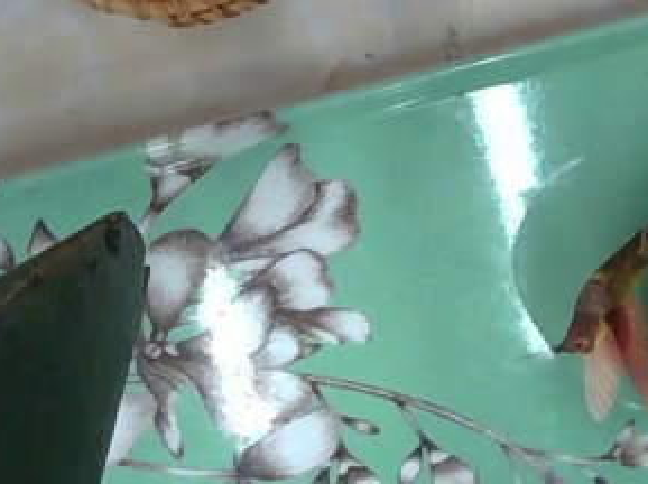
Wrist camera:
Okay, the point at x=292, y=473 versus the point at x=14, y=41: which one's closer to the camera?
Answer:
the point at x=14, y=41
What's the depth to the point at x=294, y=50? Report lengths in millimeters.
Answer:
The camera is 238 millimetres from the point at x=294, y=50.
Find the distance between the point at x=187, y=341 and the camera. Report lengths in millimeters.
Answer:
250 millimetres.
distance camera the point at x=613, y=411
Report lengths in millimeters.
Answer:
It's 283 millimetres away.
